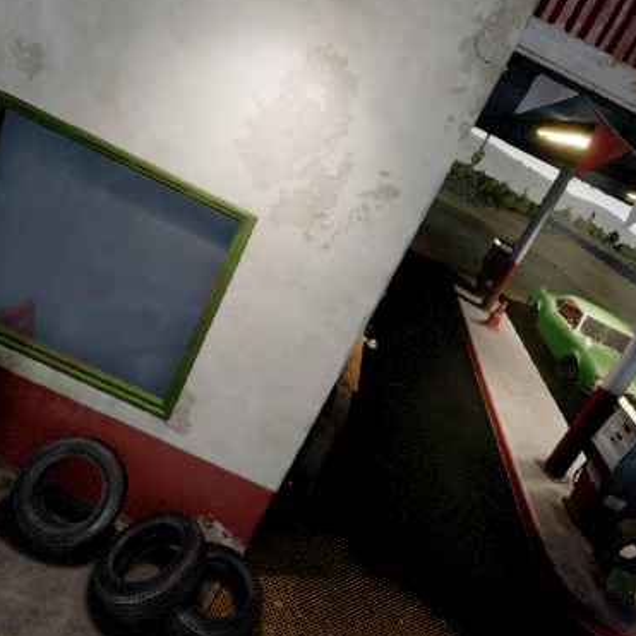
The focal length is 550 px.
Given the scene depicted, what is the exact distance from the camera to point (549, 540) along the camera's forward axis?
6.04 m

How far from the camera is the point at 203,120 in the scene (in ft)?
10.3

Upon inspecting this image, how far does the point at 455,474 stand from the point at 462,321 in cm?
570

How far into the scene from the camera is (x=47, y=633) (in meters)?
3.46

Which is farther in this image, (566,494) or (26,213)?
(566,494)

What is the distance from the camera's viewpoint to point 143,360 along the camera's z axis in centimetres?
383

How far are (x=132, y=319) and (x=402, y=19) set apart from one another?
2501 millimetres

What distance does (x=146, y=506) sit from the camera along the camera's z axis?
422 centimetres

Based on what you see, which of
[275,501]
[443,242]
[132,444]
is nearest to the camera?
[132,444]

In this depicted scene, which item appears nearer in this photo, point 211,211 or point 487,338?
point 211,211

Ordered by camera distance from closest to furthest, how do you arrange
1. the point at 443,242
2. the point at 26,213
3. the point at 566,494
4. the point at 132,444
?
the point at 26,213 < the point at 132,444 < the point at 566,494 < the point at 443,242

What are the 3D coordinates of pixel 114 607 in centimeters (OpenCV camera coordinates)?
(-120, 169, 353)

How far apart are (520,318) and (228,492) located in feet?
41.3

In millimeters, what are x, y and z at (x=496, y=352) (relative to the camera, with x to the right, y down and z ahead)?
(3540, 627, 10773)

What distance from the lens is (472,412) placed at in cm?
843

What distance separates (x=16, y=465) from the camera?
422cm

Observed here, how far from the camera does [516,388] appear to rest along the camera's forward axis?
31.4ft

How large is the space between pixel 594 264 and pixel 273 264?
43533mm

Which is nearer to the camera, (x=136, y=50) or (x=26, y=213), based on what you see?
(x=136, y=50)

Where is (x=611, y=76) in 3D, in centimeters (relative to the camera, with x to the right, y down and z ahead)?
(158, -131, 275)

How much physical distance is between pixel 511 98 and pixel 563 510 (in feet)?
18.0

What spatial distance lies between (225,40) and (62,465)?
10.3 feet

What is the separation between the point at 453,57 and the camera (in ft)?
9.26
